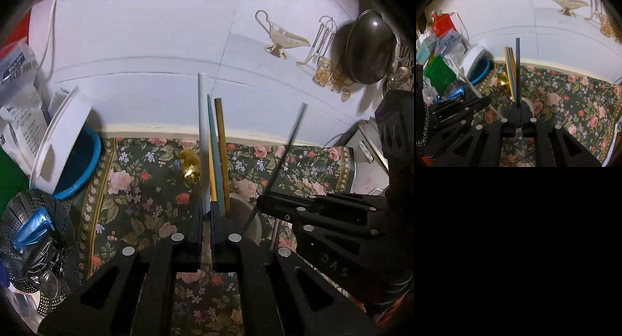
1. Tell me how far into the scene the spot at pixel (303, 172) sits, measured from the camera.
42.0 cm
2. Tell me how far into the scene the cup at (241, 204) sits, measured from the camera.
20.9 cm
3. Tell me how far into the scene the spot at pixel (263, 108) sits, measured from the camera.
33.5 cm
